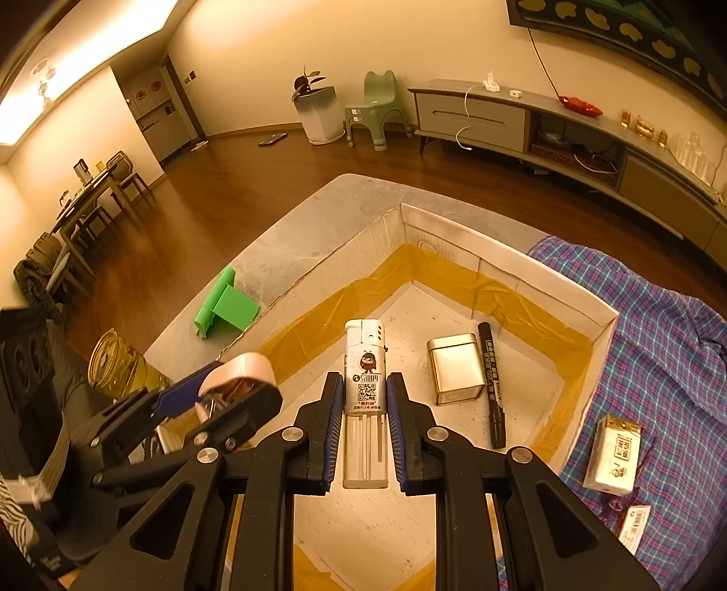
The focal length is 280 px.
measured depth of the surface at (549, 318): 19.9 centimetres
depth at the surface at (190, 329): 40.3 centimetres
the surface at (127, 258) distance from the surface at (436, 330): 270.9 centimetres
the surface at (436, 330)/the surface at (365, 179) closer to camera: the surface at (436, 330)
